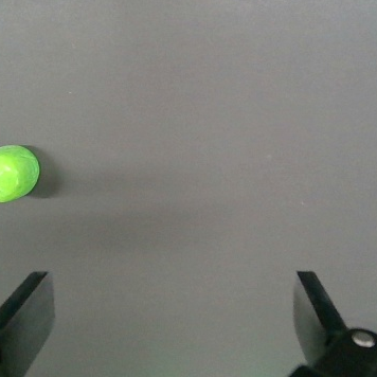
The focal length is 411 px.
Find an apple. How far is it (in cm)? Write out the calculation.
Pixel: (6, 175)
Edges: (7, 145), (7, 201)
Size in the image = 201 - 145 = 56 px
Physical size ≈ 7.9 cm
Distance = focal length * physical size / size in the image = 411 * 7.9 / 56 = 58.0 cm
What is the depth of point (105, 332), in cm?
64.6
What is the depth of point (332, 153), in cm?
57.9
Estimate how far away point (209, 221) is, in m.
0.605
